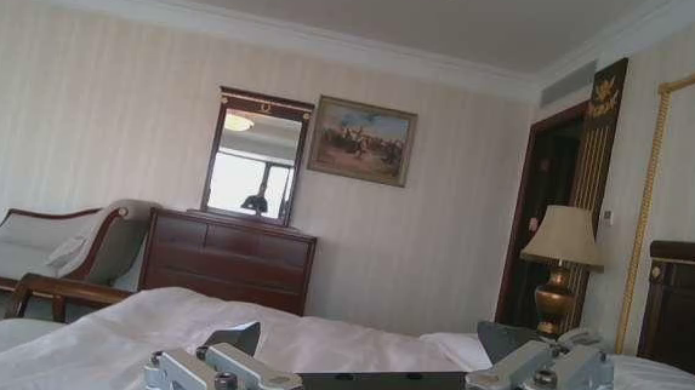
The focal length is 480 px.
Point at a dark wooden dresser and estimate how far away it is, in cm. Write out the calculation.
Location: (229, 258)
Edge pixels: (145, 246), (309, 273)
Apparent size = √((309 - 145)² + (273 - 246)²) = 166 px
Physical size ≈ 109.5 cm
Depth = focal length × physical size / apparent size = 480 × 109.5 / 166 = 316.6 cm
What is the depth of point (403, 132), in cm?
370.8
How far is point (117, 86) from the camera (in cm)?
354.3
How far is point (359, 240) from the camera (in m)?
3.69
